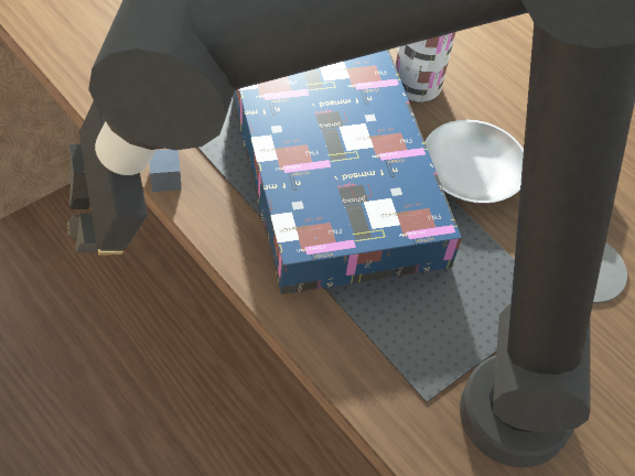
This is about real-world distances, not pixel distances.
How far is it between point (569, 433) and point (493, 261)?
9.14 inches

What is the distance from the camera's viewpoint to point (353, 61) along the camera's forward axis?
117.1cm

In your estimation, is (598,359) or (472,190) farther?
(472,190)

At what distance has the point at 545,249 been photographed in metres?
0.688

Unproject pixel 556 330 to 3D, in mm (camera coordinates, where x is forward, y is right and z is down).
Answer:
(767, 197, 76)

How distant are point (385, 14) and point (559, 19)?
0.097 meters

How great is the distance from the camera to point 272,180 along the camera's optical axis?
3.446 feet

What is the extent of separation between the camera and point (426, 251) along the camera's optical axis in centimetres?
102.9

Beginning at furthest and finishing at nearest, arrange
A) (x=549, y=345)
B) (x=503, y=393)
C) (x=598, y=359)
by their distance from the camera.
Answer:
(x=598, y=359) → (x=503, y=393) → (x=549, y=345)

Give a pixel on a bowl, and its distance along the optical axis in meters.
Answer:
(476, 161), 1.163 meters

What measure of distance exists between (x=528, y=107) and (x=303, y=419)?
1256 millimetres

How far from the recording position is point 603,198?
2.105 feet

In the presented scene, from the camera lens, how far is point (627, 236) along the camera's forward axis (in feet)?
3.674

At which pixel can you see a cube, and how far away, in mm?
(165, 171), 1082 mm

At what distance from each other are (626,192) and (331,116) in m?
0.382

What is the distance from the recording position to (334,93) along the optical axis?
1136 mm

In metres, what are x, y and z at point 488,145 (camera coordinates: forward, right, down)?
(1.173, 0.215, -0.115)

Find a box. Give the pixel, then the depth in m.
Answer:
[344,176], 1.061 m

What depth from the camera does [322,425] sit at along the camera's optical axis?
1.774 m
